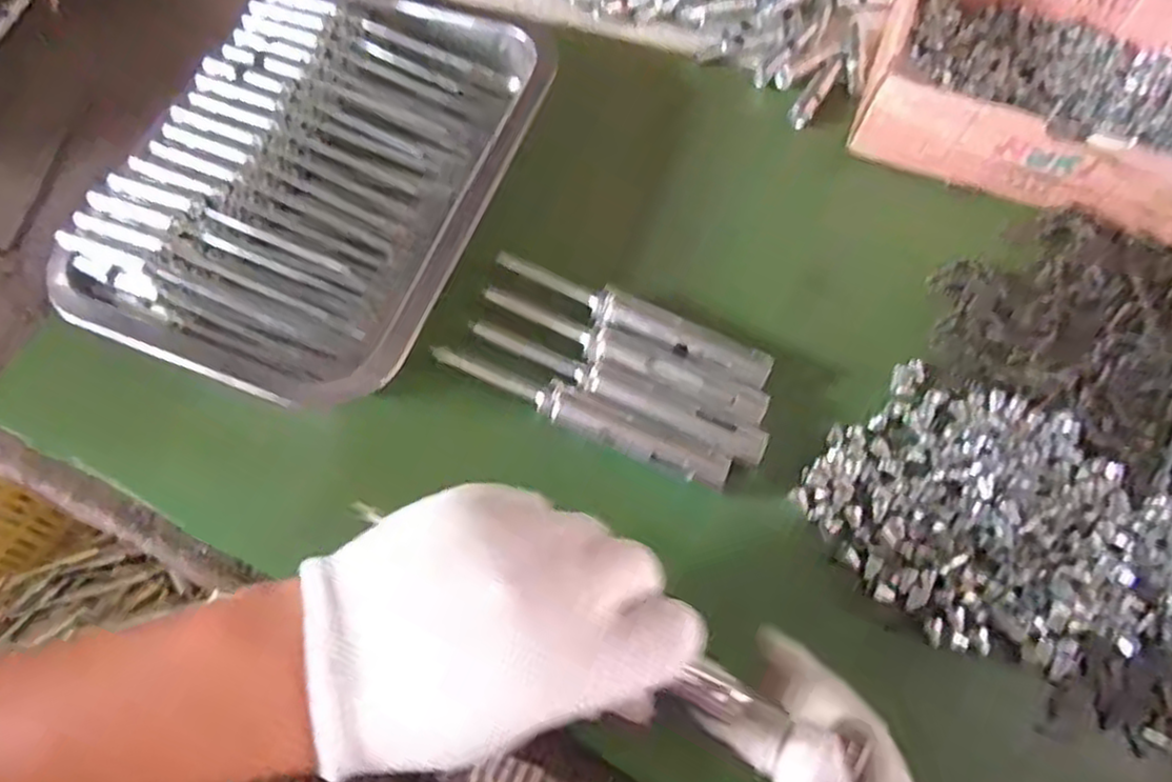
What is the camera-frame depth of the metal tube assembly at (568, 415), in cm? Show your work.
Edges: (436, 346), (725, 480)
True span across the line of sight: about 14.5 cm
Span in the image = sqrt((725 - 436)^2 + (480 - 346)^2) = 319 px
Focal length: about 760 px
Depth = focal length * true span / span in the image = 760 * 14.5 / 319 = 34.5 cm
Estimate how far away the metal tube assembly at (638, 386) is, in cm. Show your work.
Edges: (481, 322), (764, 452)
True span across the line of sight: about 14.4 cm
Span in the image = sqrt((764 - 481)^2 + (452 - 322)^2) = 311 px
Depth = focal length * true span / span in the image = 760 * 14.4 / 311 = 35.2 cm
